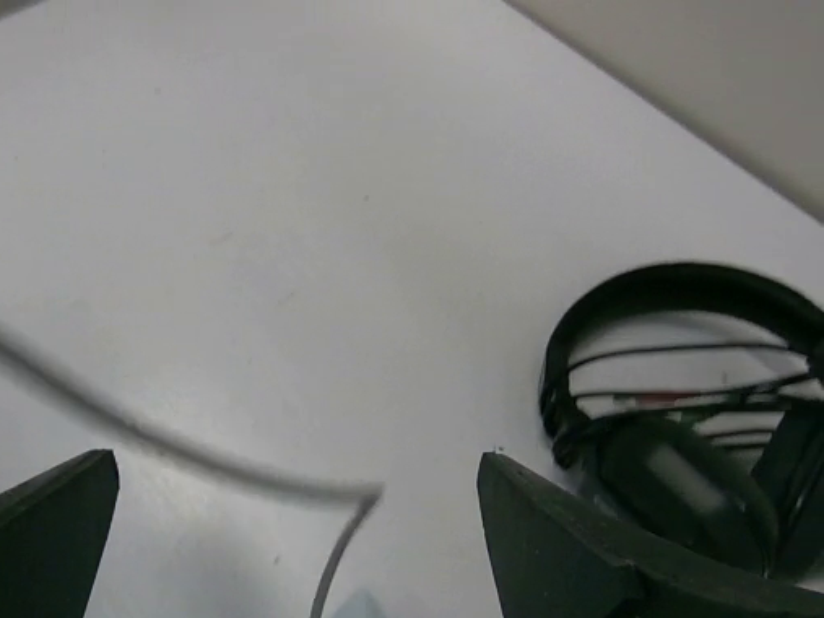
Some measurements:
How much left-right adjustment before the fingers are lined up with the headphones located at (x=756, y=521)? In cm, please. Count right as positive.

+18.8

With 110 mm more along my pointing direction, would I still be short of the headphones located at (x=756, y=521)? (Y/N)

N

